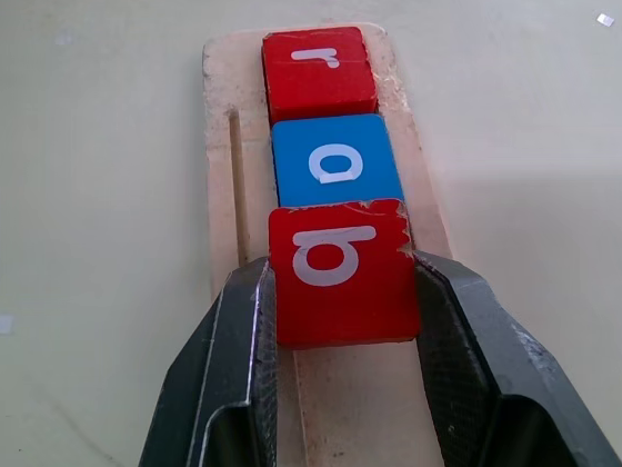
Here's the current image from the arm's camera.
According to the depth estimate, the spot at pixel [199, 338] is 6.8cm from the camera.
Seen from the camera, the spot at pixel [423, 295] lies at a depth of 8.7cm.
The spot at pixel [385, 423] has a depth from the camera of 9.5cm.
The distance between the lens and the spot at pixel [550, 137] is 13.1cm.
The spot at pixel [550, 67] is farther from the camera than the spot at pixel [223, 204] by 2.3cm.
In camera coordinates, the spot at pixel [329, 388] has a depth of 9.9cm.
